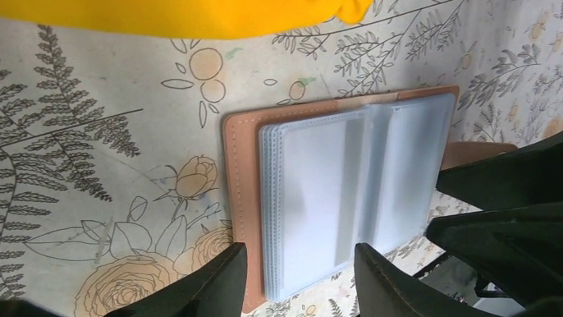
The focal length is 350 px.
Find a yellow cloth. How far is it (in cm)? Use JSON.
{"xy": [163, 18], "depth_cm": 9.2}
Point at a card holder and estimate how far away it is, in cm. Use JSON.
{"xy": [350, 163], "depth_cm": 18.4}
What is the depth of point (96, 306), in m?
0.139
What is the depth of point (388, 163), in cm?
19.9
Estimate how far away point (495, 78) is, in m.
0.254
